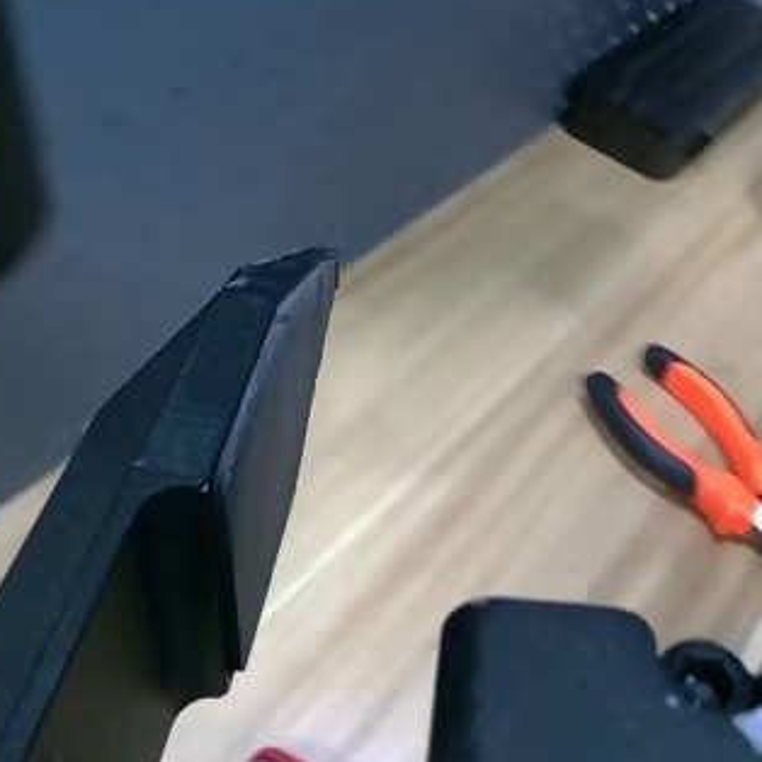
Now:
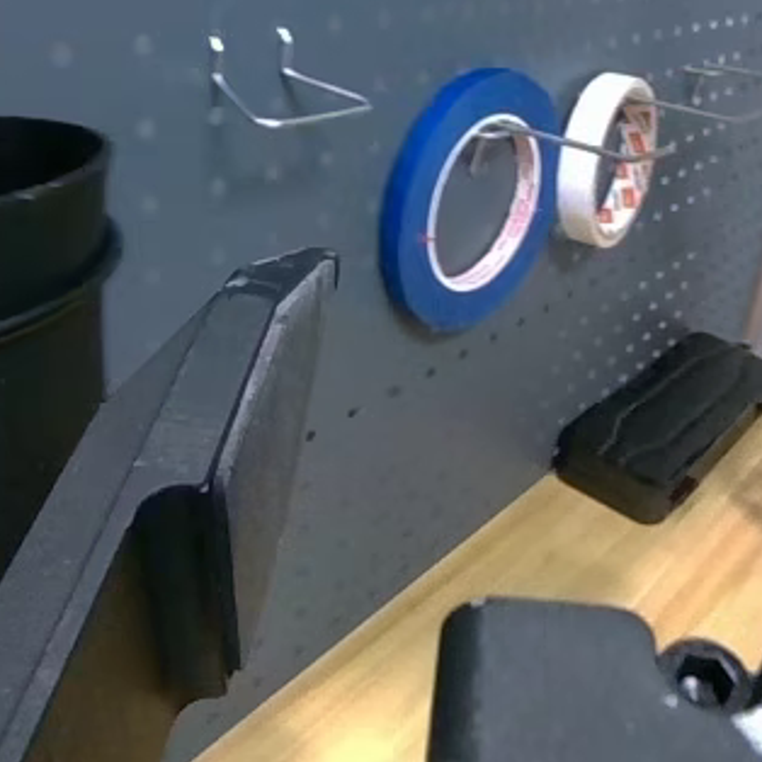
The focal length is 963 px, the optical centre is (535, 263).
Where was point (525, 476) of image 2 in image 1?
[529, 122]
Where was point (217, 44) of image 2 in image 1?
out of view
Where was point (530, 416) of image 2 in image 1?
[535, 54]
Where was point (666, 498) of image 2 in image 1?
[679, 153]
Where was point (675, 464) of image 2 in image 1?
[690, 120]
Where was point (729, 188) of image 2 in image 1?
out of view
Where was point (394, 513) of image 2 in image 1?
[387, 143]
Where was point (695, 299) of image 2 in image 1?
out of view
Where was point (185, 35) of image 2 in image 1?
out of view
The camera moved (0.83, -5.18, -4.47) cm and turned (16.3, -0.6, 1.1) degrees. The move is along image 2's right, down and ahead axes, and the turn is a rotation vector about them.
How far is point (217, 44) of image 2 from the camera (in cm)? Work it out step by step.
Match in image 1: out of view, so can't triangulate
Depth ≈ 29.2 cm
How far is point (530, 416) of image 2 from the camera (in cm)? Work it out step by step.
Match in image 1: (535, 54)
Lens distortion: small
Without the rotation = (535, 54) rotated by (-16.3, 0.6, -1.1) degrees = (544, 331)
Parallax in y = 331 − 416 = -85 px
Pixels from centre = 331 − 263 = 68 px
Depth = (focal length × move down − pixels from centre × move ahead) / parallax = (963 × (-5.18) − 68 × (-4.47)) / (-85) = (-4988.34 − (-303.96)) / (-85) = -4684.38 / (-85) = 55.1 cm
